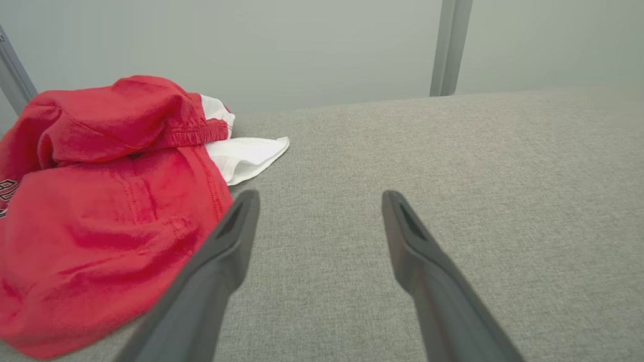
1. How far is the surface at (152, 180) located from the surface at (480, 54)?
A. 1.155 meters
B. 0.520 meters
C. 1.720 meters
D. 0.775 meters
D
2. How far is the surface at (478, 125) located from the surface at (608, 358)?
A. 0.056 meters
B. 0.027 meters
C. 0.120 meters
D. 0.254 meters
D
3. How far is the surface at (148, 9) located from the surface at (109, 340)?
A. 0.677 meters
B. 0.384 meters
A
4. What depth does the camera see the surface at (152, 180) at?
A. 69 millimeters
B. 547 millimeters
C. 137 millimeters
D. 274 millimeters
D
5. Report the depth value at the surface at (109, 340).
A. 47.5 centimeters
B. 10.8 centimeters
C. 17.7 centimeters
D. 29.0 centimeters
C
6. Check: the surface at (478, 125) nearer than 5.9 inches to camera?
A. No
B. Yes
A
